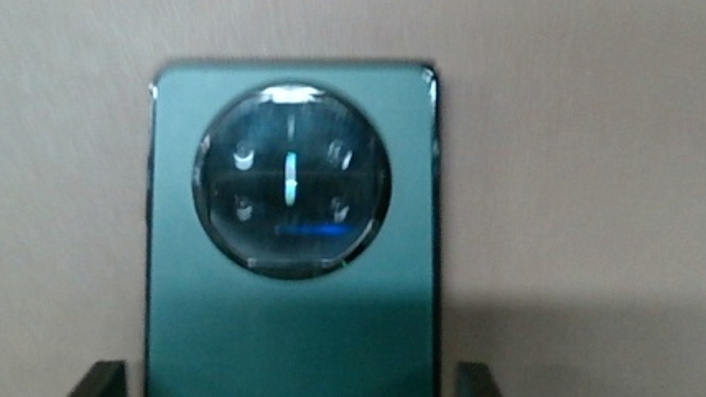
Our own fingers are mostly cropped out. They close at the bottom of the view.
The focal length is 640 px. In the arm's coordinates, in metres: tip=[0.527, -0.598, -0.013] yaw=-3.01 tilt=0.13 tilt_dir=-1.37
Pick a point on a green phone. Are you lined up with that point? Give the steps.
Green phone: pixel (295, 193)
Where the gripper would land: (290, 383)
Gap right in the picture ≈ 0.002 m
Gap up in the picture ≈ 0.049 m
Picture right, in the arm's axes = (cos(yaw), sin(yaw)) = (cos(-3.01), sin(-3.01)) = (-0.991, -0.131)
Picture up, in the arm's axes = (-sin(yaw), cos(yaw)) = (0.131, -0.991)
Move = gap right × picture right + gap up × picture up = 0.002 × (-0.991, -0.131) + 0.049 × (0.131, -0.991) = (0.004, -0.049) m
Goal = tip + move = (0.527, -0.598) + (0.004, -0.049) = (0.531, -0.647) m
Distance to move = √(0.004² + (-0.049)²) = 0.049 m
Lined up (within 0.02 m)? 0.049 ≥ 0.02, so no
